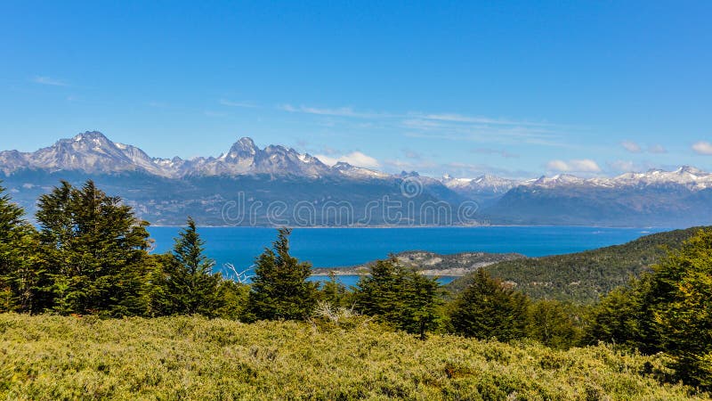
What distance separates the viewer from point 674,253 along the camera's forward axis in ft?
123

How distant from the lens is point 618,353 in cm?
1555

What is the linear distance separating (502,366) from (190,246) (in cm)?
3771

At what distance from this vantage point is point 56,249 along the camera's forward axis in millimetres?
33562

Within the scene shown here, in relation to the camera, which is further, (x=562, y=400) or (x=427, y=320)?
(x=427, y=320)

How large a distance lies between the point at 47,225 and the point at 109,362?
106 ft

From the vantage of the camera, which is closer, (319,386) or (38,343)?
(319,386)

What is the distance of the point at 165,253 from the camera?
1850 inches

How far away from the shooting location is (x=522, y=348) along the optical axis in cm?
1584

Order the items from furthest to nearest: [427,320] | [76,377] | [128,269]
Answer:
[427,320] > [128,269] > [76,377]

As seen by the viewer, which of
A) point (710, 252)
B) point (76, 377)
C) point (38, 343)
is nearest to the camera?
point (76, 377)

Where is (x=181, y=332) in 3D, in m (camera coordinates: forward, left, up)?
(17.36, 7.52, -5.68)

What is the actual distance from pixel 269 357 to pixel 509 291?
5373 cm

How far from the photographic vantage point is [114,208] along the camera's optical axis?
36.6 metres

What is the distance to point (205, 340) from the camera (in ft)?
52.0

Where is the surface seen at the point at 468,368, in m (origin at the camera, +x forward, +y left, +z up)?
(11.04, -3.08, -4.59)

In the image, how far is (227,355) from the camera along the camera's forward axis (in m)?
12.6

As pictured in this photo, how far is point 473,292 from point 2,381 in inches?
1994

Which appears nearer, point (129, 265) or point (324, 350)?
point (324, 350)

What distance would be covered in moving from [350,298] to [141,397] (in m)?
47.5

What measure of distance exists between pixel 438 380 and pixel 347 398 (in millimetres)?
2420

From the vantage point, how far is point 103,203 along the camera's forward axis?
121ft

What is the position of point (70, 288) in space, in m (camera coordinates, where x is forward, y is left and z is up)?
(32.31, 22.83, -7.02)
